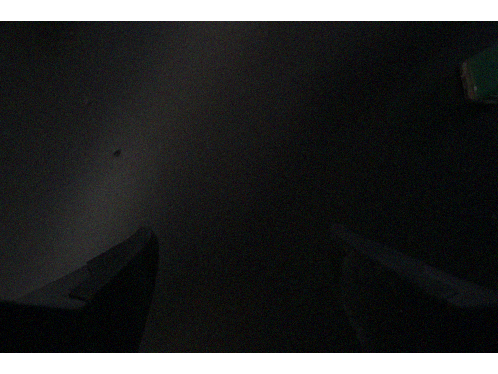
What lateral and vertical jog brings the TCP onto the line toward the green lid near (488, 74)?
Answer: right: 0.236 m and up: 0.062 m
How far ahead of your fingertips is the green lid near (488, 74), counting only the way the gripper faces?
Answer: 0.190 m
